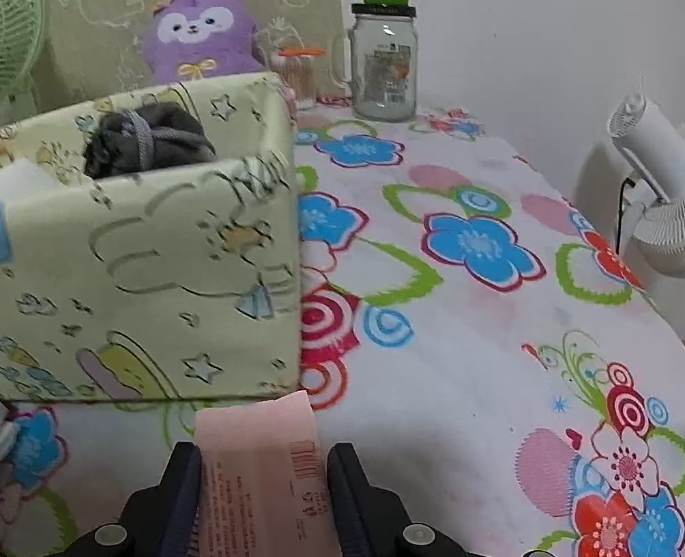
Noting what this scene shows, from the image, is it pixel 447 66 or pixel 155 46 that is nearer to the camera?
pixel 155 46

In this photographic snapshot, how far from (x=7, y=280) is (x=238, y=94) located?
0.16m

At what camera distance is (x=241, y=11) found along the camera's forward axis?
0.43 m

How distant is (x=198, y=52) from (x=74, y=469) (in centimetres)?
43.8

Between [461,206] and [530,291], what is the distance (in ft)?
0.32

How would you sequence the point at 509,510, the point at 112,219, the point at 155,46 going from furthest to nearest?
the point at 155,46, the point at 509,510, the point at 112,219

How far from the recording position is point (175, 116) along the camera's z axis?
191mm

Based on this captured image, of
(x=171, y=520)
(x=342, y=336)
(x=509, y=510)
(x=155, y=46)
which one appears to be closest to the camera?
(x=171, y=520)

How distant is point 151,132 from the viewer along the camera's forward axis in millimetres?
180

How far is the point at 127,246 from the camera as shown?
10.6cm

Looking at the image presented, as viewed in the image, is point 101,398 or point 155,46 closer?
point 101,398

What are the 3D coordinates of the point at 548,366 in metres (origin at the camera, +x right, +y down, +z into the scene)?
(0.100, 0.037, 0.181)

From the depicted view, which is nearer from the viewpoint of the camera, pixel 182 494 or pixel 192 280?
pixel 182 494

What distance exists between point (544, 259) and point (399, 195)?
113mm

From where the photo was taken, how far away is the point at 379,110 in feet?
1.49

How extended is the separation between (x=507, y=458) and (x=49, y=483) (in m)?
0.18

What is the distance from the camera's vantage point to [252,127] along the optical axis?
23.1cm

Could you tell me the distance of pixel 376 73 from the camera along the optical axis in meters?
0.43

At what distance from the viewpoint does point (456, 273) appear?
234 millimetres

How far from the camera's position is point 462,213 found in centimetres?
29.1

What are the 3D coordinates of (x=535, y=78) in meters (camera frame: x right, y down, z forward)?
(0.320, -0.327, 0.574)

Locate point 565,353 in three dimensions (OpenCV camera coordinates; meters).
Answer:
(0.114, 0.032, 0.189)

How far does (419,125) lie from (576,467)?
410 millimetres
